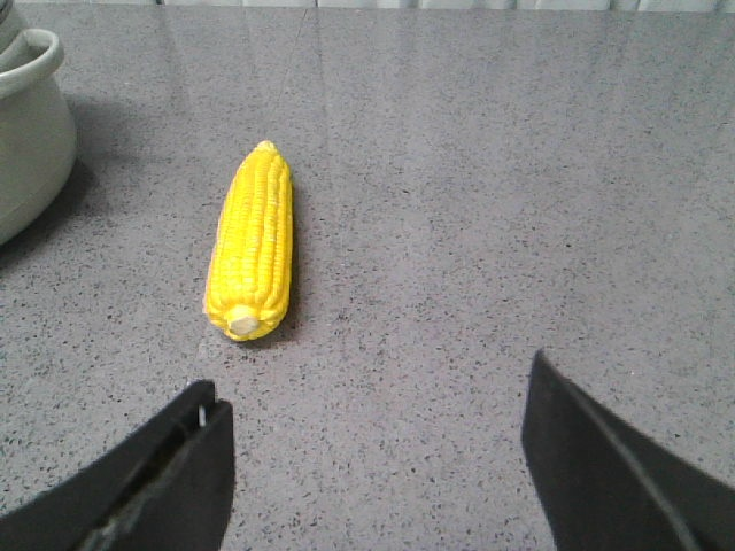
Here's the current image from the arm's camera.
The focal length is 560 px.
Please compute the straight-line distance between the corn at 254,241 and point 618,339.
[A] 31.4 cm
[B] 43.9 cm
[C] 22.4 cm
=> C
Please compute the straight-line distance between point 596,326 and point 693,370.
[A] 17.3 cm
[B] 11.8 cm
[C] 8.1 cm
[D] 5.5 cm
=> D
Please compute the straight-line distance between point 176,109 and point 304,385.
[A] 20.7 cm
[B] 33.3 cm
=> B
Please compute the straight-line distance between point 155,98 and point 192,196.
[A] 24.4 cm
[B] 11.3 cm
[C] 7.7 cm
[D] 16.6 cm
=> D
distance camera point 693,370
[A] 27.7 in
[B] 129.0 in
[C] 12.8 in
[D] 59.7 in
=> C
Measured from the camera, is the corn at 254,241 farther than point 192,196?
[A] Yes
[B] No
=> B
